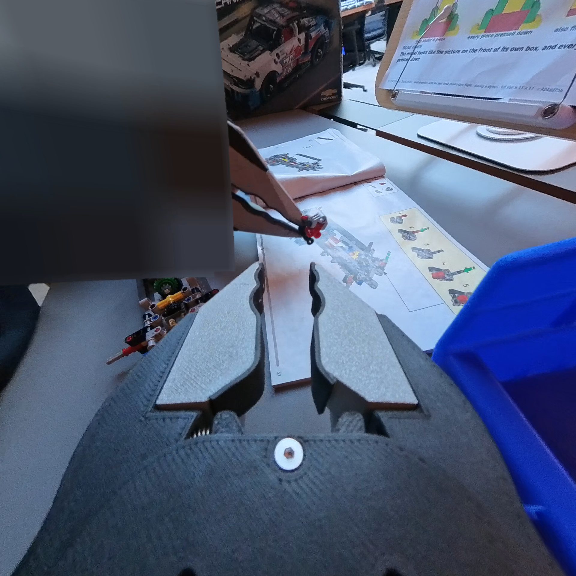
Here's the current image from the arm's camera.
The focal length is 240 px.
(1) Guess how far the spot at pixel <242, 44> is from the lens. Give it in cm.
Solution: roughly 62.6 cm
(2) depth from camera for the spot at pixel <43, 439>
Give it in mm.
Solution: roughly 188 mm
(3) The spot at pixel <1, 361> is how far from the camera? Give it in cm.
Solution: roughly 23.2 cm
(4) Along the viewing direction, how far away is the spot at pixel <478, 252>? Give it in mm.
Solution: roughly 219 mm
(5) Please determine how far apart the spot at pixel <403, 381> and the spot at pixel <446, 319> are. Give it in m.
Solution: roughly 0.142 m
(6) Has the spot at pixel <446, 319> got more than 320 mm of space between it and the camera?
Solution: no
